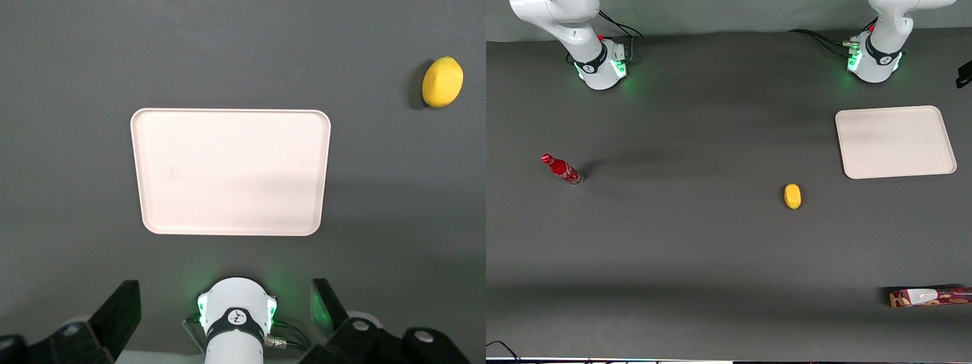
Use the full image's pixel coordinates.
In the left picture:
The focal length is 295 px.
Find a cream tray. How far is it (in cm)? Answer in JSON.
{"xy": [231, 172], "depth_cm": 58.3}
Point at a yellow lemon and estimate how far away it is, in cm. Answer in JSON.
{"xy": [442, 82], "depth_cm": 48.2}
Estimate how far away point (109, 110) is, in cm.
54.3
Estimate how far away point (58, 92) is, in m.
0.531
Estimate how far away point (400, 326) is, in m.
0.667
